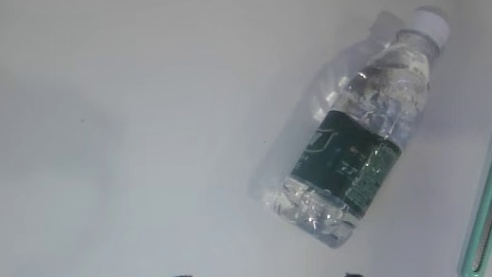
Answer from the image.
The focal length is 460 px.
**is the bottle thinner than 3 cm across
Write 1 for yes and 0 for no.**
0

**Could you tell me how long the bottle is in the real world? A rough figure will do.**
approximately 19 cm

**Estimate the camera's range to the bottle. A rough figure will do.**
approximately 31 cm

